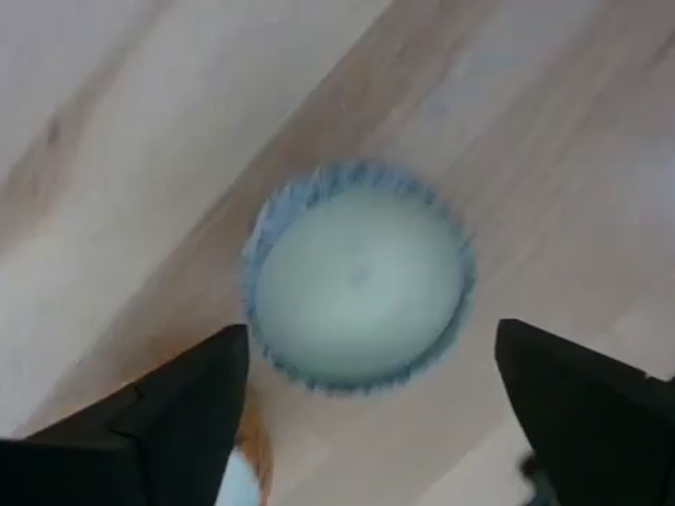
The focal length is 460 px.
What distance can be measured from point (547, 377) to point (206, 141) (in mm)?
108

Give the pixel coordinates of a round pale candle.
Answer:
(357,276)

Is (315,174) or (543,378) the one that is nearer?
(543,378)

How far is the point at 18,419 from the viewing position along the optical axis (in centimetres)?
15.5

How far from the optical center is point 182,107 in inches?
5.09

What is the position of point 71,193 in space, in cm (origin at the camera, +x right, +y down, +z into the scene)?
(-7.9, -1.8, 13.2)

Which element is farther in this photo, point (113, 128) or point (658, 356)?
point (658, 356)

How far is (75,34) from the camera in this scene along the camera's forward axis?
4.68 inches

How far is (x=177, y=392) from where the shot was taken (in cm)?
7.0

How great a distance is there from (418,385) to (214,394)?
11.1 centimetres

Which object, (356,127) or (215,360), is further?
(356,127)

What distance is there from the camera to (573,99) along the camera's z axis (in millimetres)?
147

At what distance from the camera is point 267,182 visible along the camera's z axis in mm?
140

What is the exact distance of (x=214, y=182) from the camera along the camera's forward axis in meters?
0.138

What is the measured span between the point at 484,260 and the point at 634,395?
96 mm

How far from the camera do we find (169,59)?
4.91 inches

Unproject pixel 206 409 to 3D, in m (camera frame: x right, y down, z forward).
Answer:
(-0.023, 0.028, 0.079)

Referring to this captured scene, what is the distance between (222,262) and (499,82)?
0.340 feet
